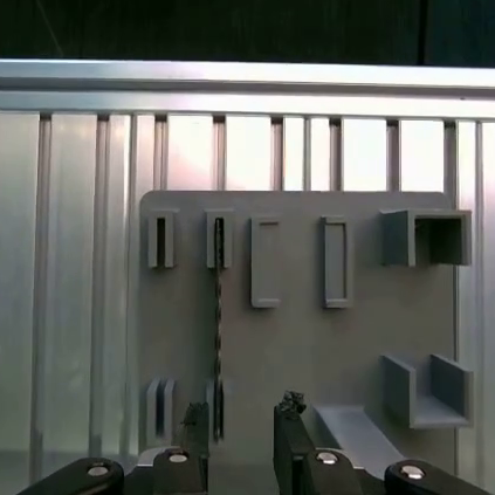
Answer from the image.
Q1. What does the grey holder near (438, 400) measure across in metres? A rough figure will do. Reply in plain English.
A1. About 0.05 m across.

